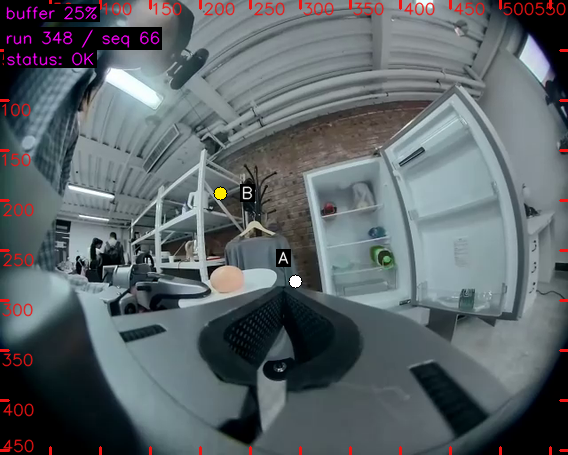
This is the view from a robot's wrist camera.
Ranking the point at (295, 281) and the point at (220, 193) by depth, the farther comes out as the point at (220, 193).
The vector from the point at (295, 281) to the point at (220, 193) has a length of 1.45 metres.
